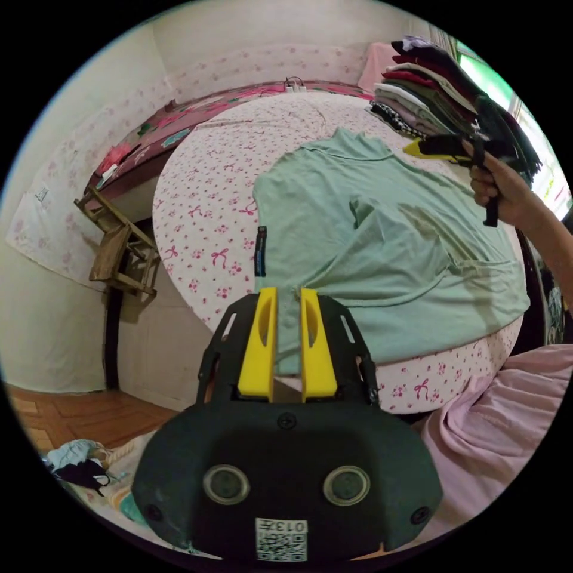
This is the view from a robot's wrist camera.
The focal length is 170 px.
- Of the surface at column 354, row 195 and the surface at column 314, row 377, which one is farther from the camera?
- My answer is the surface at column 354, row 195.
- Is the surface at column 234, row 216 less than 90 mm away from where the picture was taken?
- No.
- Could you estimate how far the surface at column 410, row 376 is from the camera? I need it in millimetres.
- I'd estimate 136 mm.
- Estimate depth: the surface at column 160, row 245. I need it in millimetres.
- It's 195 mm away.
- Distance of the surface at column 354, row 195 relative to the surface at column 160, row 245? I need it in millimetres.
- It's about 281 mm.
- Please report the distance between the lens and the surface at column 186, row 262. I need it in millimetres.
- Looks like 183 mm.
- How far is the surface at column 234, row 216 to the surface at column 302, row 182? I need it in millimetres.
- They're about 103 mm apart.
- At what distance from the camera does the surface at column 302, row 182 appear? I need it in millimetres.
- 204 mm.
